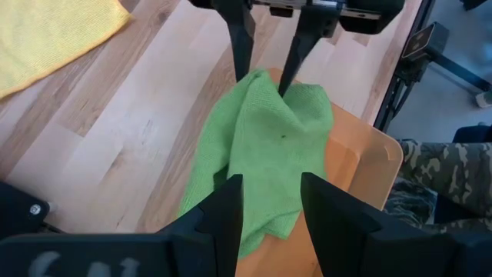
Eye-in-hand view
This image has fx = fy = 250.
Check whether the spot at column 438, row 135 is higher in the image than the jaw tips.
Yes.
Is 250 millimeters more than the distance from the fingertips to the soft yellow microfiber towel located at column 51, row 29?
No.
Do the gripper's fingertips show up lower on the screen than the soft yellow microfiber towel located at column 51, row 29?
Yes.
